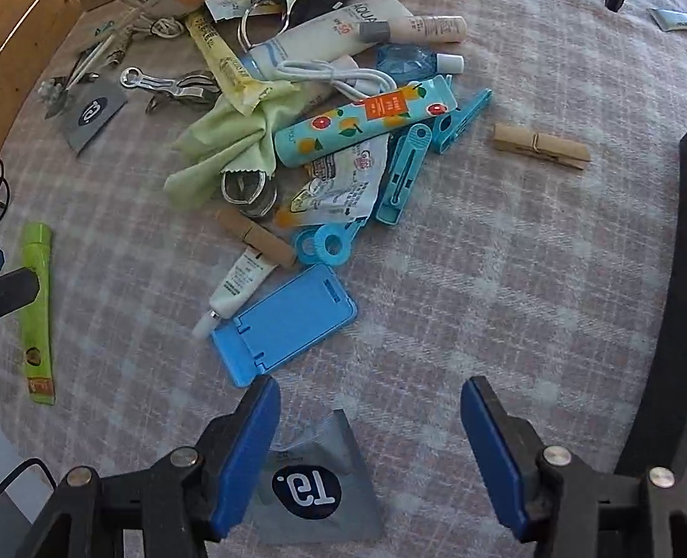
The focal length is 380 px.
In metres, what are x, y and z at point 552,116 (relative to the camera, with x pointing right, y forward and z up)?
(0.129, 0.198, 0.103)

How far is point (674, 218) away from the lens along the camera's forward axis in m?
0.167

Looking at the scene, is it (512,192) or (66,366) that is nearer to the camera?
(512,192)

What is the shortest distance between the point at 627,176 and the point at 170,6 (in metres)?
0.381

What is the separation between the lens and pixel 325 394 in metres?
0.194

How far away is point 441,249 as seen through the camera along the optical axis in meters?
0.197

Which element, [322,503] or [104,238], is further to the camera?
[104,238]

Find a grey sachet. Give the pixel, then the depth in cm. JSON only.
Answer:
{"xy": [315, 487], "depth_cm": 17.9}

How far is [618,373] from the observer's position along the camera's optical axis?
0.527 ft

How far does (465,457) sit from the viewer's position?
6.75 inches

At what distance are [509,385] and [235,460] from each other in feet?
0.476

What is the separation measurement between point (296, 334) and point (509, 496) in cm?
14.7

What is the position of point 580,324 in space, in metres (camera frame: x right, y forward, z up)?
(0.124, 0.172, -0.024)

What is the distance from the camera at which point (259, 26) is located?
0.885ft

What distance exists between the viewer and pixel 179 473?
7.0 centimetres

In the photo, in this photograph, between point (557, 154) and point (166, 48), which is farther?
point (166, 48)

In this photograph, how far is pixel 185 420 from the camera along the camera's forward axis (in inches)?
8.23

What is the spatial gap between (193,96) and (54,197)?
0.187 metres
